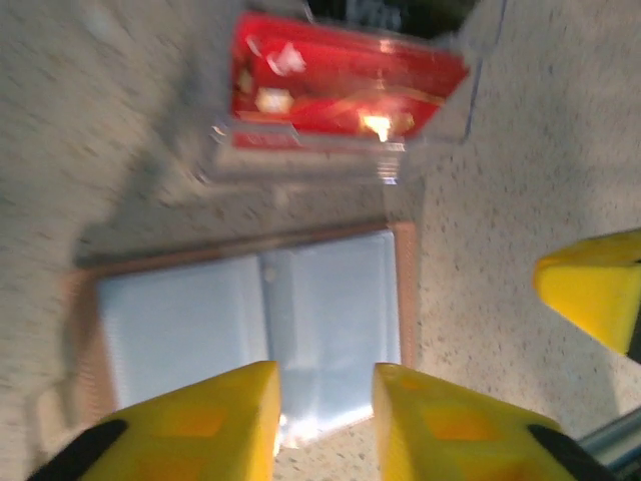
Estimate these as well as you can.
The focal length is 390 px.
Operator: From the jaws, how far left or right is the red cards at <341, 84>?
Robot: 5 millimeters right
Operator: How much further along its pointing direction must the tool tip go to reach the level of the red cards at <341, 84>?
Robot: ~82 millimeters
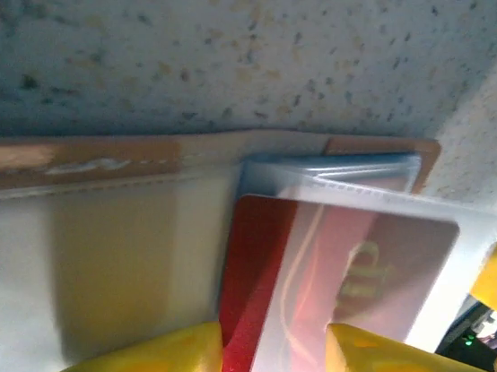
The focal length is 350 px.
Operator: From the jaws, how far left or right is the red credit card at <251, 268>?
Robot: 5 millimeters left
